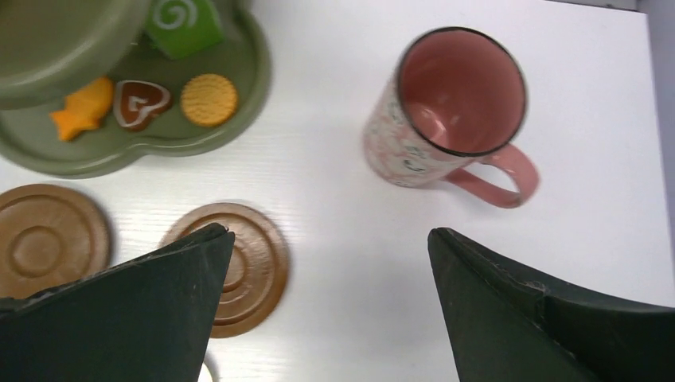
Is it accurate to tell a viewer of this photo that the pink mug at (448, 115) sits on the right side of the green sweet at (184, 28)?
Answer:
Yes.
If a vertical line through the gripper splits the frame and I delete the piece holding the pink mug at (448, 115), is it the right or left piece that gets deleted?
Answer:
Right.
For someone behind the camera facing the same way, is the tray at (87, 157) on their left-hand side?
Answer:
Yes.
